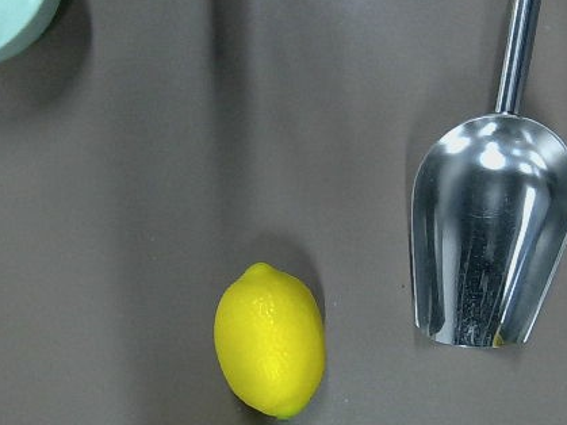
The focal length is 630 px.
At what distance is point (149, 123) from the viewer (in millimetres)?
419

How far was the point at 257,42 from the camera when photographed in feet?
1.355

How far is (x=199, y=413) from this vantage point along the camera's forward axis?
1.346 feet

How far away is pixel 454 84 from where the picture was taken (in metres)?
0.399

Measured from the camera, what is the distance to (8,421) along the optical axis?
423mm

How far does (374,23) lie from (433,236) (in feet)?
0.467

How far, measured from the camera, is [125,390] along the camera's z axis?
16.36 inches

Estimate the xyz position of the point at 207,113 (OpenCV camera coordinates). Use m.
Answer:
(-0.048, -0.064, 0.415)

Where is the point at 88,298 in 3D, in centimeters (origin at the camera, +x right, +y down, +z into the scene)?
(-12.6, 5.6, 42.0)

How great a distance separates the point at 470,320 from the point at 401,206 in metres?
0.085

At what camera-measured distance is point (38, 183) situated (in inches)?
16.74

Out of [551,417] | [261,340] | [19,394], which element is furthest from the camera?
[19,394]

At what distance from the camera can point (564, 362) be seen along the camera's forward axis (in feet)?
1.271

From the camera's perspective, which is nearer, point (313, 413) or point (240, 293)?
point (240, 293)

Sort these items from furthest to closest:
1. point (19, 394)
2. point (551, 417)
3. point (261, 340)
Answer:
point (19, 394)
point (551, 417)
point (261, 340)

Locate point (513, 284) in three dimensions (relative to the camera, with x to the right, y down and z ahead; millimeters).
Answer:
(140, 44, 368)

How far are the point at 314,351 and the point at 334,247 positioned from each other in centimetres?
7.6

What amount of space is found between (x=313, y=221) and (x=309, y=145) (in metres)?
0.049

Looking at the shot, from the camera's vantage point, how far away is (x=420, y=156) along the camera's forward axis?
40.2 centimetres

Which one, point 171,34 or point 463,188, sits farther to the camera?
point 171,34

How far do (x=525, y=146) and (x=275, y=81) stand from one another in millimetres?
162

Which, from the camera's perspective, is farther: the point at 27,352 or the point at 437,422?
the point at 27,352

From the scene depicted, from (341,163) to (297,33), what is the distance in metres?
0.088
